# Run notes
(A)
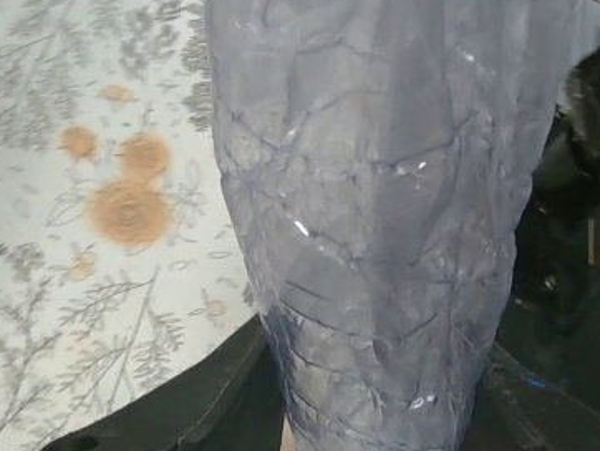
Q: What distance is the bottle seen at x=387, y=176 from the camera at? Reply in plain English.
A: About 72 mm from the camera.
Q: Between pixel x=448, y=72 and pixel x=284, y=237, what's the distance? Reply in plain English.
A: Just about 30 mm.
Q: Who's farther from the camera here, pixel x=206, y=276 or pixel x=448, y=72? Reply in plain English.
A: Pixel x=206, y=276, it's more distant.
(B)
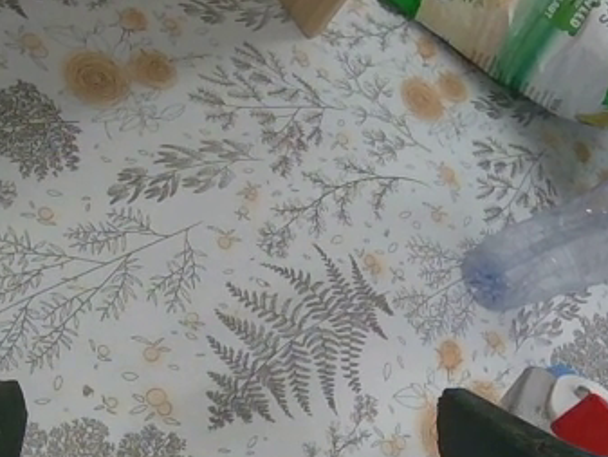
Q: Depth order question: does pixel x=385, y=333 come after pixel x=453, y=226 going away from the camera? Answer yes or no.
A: No.
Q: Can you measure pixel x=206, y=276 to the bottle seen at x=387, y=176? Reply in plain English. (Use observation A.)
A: About 327 mm, straight-line.
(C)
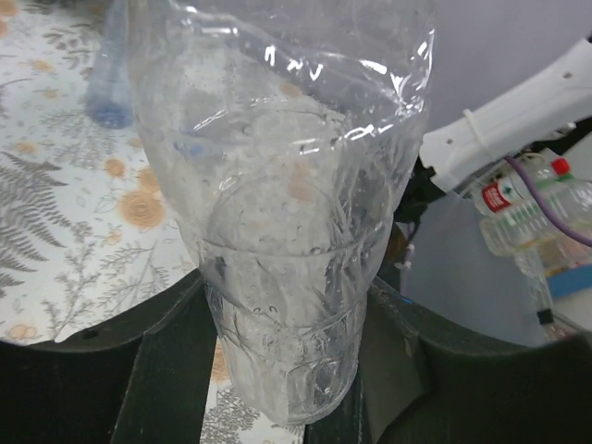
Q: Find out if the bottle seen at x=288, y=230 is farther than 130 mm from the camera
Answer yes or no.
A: No.
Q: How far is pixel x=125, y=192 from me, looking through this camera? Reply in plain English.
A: That's 381 mm.
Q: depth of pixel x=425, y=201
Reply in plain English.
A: The depth is 459 mm.
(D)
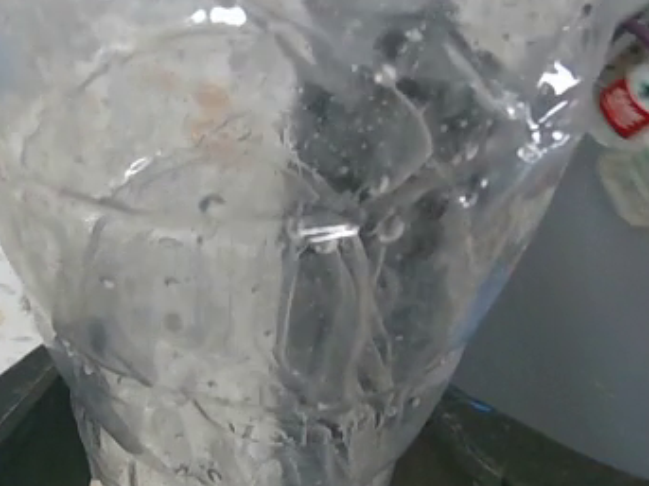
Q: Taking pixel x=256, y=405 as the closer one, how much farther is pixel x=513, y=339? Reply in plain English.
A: 495 mm more distance.
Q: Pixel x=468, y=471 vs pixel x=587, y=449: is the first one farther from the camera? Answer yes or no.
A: No.
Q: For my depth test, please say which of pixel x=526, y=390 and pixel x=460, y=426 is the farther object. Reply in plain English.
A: Pixel x=526, y=390 sits farther back.
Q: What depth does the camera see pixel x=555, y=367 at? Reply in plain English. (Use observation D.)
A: Close to 601 mm.
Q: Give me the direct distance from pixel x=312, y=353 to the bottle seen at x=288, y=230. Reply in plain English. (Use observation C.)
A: It's about 34 mm.
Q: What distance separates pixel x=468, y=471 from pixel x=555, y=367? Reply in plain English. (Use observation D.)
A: I'd say 551 mm.
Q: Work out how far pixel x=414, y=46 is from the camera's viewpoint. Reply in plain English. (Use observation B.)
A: 605 mm.
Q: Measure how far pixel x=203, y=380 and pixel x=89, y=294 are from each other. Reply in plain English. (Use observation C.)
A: ~250 mm
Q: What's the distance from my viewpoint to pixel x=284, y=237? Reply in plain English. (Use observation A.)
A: 85 mm or so.
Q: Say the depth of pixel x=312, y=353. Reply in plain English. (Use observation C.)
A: The depth is 83 mm.
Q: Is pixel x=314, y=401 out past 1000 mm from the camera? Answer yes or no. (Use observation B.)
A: No.
